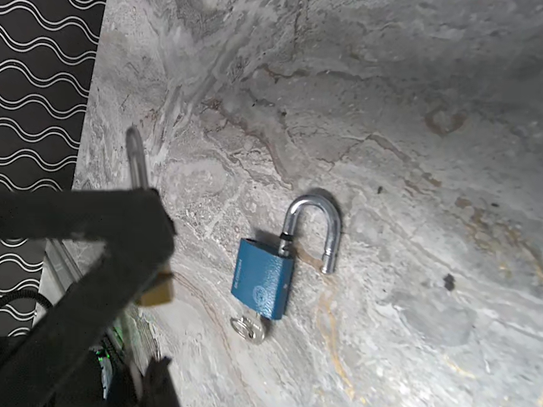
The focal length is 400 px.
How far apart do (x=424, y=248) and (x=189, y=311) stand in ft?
0.595

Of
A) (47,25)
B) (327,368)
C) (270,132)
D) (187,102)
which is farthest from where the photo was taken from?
(47,25)

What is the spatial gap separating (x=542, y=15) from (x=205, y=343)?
0.818 ft

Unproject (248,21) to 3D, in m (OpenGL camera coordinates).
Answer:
(-0.017, 0.125, -0.291)

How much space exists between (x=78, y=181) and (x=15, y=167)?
4.54 inches

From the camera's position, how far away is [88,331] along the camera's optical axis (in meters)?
0.078

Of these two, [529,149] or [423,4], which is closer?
[529,149]

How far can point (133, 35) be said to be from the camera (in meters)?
0.427

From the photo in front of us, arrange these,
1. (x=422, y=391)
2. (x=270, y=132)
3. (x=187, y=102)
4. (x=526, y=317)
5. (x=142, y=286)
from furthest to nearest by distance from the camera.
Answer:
(x=187, y=102), (x=270, y=132), (x=422, y=391), (x=526, y=317), (x=142, y=286)

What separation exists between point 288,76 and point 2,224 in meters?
0.219

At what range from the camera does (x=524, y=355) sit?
18.2 cm

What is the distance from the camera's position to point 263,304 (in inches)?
9.78

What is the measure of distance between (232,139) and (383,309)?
0.142 metres

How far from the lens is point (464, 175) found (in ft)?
0.643

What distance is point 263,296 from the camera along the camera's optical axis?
0.249 m

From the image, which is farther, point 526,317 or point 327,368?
point 327,368

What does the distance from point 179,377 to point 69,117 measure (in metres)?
0.428

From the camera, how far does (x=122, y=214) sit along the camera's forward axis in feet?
0.275

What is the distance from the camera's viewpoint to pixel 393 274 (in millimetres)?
213

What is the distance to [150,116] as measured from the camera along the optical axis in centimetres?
38.4

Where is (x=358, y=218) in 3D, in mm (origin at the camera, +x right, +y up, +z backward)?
(39, -6, -226)

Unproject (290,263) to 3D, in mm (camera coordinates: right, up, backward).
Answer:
(7, -31, -245)

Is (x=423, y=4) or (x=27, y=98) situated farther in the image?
(x=27, y=98)
